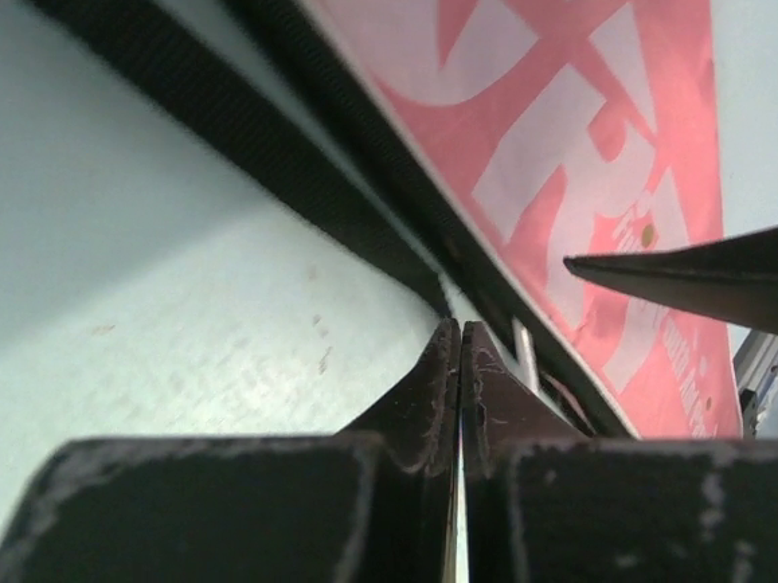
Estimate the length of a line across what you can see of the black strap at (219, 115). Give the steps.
Physical size ≈ 1.8 cm
Edge pixels: (201, 139), (247, 82)
Apparent size = √((247 − 201)² + (139 − 82)²) = 73 px
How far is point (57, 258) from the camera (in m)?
0.126
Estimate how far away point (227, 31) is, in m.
0.142
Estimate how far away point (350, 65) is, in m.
0.151
